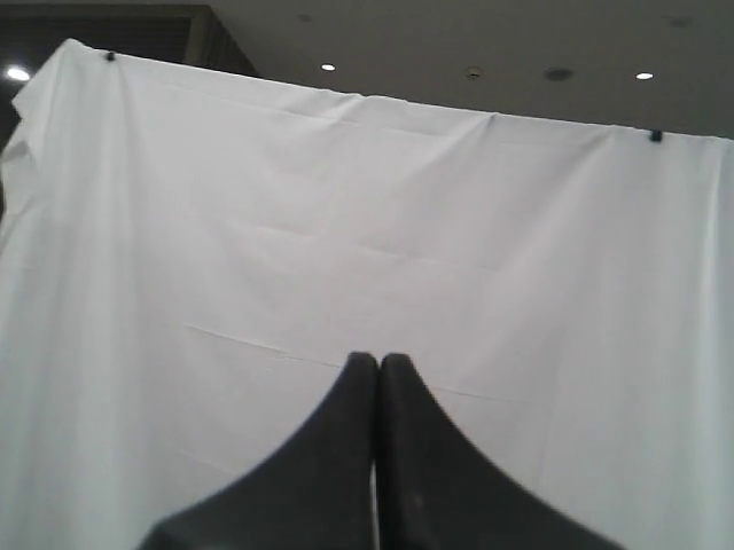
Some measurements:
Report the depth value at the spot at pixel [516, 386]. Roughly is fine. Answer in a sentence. The distance between the camera and the spot at pixel [516, 386] comes out to 1.07 metres.
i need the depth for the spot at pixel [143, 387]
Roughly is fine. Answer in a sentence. Along the camera's viewing axis, the spot at pixel [143, 387] is 1.19 metres out.
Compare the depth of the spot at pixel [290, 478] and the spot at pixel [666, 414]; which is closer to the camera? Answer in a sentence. Between the spot at pixel [290, 478] and the spot at pixel [666, 414], the one closer to the camera is the spot at pixel [290, 478].
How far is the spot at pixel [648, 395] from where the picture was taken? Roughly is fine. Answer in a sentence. The distance between the lens and the spot at pixel [648, 395] is 1.03 metres.
